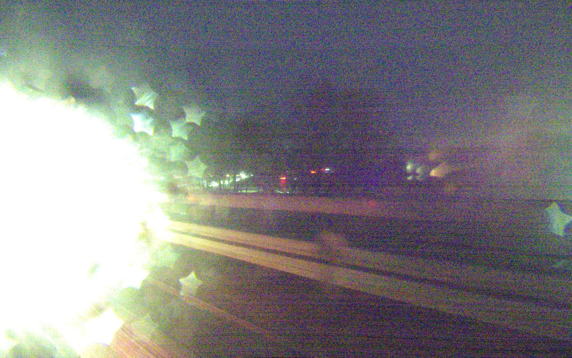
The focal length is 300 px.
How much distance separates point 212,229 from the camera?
27428mm

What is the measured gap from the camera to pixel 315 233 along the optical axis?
93.5 feet

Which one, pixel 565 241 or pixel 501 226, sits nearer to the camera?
pixel 565 241

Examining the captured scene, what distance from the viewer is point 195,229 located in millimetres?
27090

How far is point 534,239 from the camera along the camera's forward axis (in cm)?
205

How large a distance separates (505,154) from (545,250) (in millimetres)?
47112

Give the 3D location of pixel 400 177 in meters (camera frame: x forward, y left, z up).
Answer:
(25.06, -10.00, 0.04)

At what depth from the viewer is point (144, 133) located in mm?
28268

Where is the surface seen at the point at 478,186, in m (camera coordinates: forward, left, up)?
(35.86, -23.76, -1.05)

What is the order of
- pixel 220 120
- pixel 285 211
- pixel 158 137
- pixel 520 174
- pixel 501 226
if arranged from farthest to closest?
pixel 220 120
pixel 520 174
pixel 158 137
pixel 285 211
pixel 501 226

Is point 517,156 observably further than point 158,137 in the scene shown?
Yes

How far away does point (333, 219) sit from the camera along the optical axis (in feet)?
10.2

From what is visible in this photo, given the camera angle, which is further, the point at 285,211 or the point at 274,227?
the point at 274,227

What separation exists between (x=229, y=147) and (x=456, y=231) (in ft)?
141

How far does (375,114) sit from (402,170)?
5.57 m

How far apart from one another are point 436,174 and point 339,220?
37467 mm

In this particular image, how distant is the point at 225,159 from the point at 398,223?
1628 inches

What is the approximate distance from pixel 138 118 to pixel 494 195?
4664cm

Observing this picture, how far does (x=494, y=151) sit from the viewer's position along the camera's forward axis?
1609 inches

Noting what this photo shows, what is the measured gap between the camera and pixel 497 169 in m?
41.8

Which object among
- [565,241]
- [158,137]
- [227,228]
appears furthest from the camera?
[158,137]

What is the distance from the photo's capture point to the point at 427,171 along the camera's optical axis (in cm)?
3519

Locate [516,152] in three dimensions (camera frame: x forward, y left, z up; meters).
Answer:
(39.85, -31.54, 3.38)
